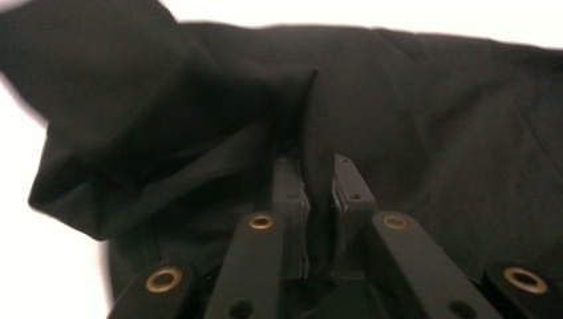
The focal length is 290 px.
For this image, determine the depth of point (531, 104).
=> 8.5 inches
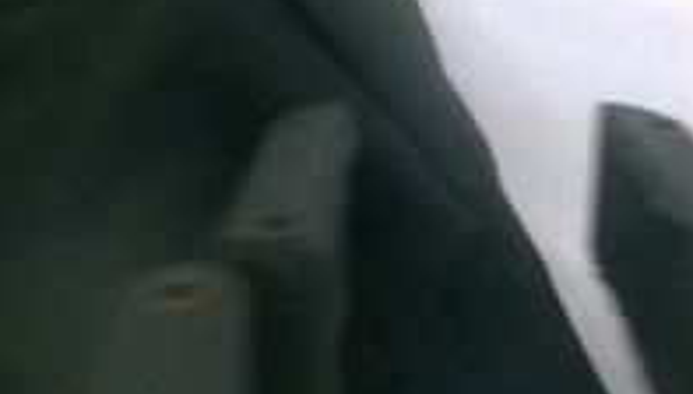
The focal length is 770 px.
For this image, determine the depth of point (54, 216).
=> 6.0 inches
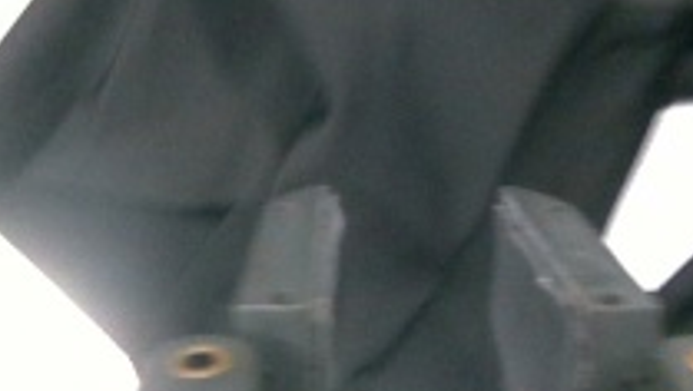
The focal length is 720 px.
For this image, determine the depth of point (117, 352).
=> 5.2 inches
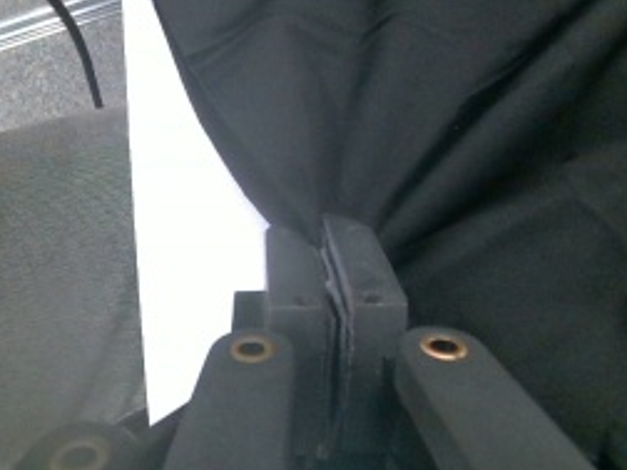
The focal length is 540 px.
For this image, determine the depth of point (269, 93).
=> 5.2 inches
